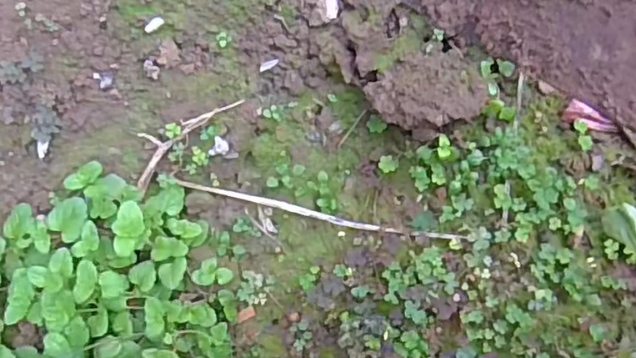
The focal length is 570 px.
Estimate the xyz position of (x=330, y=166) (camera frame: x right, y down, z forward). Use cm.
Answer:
(1.3, -1.2, 57.3)

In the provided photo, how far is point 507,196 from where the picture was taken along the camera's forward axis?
20.02 inches

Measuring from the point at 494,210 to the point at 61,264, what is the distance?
1.292 feet

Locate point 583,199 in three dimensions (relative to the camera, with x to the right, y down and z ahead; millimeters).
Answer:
(241, 19, 518)

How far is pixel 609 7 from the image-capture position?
19.8 centimetres

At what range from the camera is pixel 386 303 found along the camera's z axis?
0.53 metres

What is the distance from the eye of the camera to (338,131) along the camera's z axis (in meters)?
0.56

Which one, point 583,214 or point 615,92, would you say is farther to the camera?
point 583,214

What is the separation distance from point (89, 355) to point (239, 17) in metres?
0.35

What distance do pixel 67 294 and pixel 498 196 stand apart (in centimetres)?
39.5

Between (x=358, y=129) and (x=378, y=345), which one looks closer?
(x=378, y=345)

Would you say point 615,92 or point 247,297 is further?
point 247,297

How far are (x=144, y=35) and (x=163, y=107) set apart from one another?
0.219 feet

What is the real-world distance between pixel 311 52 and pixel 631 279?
34.9cm

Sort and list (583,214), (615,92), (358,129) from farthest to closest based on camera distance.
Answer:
1. (358,129)
2. (583,214)
3. (615,92)

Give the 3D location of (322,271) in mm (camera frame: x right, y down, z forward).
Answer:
(4, 88, 542)

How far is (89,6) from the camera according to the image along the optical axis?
0.55 m

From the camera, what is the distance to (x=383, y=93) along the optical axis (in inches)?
20.23

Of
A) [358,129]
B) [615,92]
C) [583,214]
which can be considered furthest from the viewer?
[358,129]

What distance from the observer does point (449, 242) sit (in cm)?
52.8

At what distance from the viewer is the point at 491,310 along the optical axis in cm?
52.3

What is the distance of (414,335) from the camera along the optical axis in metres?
0.51

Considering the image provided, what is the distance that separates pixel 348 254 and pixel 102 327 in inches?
9.26
